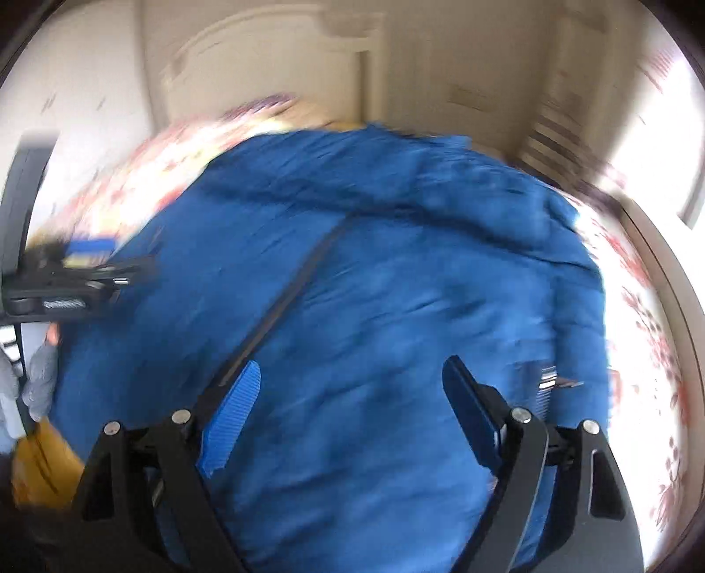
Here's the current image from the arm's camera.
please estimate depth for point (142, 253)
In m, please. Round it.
About 0.22 metres
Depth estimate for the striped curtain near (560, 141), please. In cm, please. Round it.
About 53 centimetres
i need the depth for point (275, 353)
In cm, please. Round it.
About 15 centimetres
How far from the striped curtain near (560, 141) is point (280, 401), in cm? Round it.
About 91 centimetres
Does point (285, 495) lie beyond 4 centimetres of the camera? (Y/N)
Y
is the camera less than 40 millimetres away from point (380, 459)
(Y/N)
N
